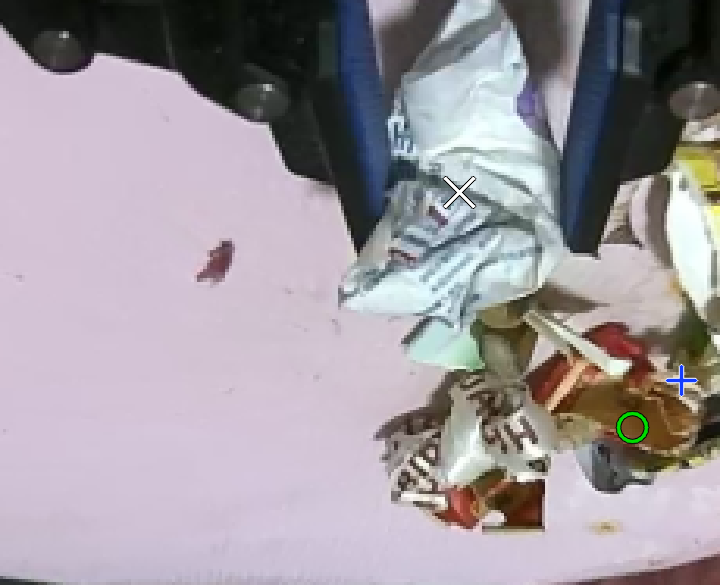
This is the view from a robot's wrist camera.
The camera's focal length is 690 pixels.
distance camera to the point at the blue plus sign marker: 18.6 cm.
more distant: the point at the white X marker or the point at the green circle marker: The point at the green circle marker.
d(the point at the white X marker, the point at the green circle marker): 11.8 cm.
